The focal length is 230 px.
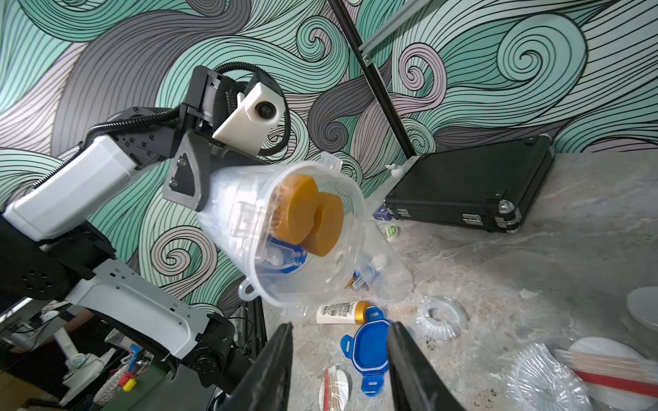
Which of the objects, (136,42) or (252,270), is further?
(136,42)

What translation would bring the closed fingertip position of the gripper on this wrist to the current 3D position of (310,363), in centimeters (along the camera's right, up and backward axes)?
(-4.6, -22.7, -33.2)

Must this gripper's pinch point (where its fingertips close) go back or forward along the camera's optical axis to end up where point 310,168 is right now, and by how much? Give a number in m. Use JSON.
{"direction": "forward", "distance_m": 0.038}

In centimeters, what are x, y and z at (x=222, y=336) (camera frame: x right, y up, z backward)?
(-22.2, -24.5, -45.2)

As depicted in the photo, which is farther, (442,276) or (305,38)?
(305,38)

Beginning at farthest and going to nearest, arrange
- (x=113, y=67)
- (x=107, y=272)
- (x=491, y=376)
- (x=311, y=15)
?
(x=311, y=15)
(x=113, y=67)
(x=107, y=272)
(x=491, y=376)

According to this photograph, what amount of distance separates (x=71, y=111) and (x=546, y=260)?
101.2 centimetres

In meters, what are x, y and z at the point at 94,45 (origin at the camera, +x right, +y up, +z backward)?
(-0.578, 0.351, -0.551)

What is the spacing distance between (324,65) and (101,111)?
619 millimetres

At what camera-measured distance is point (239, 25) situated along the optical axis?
2.153ft

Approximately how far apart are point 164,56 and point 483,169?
0.82 metres

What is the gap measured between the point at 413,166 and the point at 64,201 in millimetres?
690

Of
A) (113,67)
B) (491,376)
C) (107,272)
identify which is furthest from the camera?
(113,67)

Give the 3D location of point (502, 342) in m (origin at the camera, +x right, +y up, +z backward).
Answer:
(0.213, -0.165, -0.293)

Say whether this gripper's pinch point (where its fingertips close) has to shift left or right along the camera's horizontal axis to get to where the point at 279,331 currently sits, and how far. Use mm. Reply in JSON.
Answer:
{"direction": "left", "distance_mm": 22}

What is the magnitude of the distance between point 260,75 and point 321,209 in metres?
0.17

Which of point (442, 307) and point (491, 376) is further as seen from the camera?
point (442, 307)

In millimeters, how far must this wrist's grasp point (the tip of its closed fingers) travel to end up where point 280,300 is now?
41

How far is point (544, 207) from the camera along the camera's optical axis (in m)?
0.41

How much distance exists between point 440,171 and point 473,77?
0.21 meters

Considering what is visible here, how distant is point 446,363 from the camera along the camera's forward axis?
0.31m

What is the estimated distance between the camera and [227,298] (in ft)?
2.49

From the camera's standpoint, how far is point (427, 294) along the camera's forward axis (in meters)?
0.40

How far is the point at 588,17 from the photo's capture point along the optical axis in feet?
1.16

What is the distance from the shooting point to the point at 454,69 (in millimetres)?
569

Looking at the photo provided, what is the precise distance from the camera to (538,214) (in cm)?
39.9

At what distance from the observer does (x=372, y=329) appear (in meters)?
0.40
